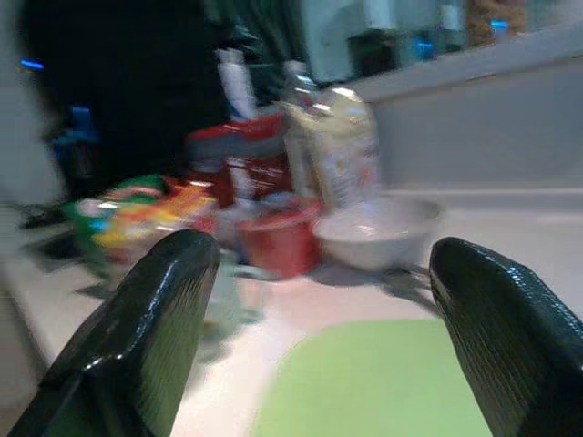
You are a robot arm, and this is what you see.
Depth estimate for the point at x=315, y=255, please. Give it in cm. Reply in plain English.
Answer:
It's about 49.1 centimeters away.
How far does the point at x=311, y=196 lie from the point of view of this shot in cm? Reply in plain English.
Answer:
56.7 centimeters from the camera.
What's the camera depth reading for the point at x=229, y=350 in cm? Reply in plain English.
Answer:
It's roughly 35.3 centimeters from the lens.
Tell me if the point at x=236, y=370 is nearer to the camera than 10 centimeters.
Answer:
No
